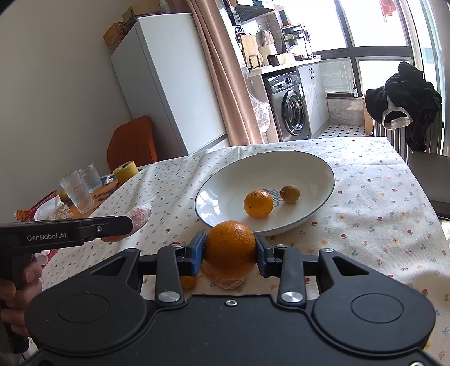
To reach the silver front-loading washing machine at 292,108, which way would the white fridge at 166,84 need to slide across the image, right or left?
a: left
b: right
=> b
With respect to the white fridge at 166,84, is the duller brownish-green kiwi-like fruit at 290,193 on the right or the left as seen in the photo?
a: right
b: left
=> a
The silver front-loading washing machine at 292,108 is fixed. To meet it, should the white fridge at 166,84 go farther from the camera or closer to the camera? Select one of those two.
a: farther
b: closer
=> a
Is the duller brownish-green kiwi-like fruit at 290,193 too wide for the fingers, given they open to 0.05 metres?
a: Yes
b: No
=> b
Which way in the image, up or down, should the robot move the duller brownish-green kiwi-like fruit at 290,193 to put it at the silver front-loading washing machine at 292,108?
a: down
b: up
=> b
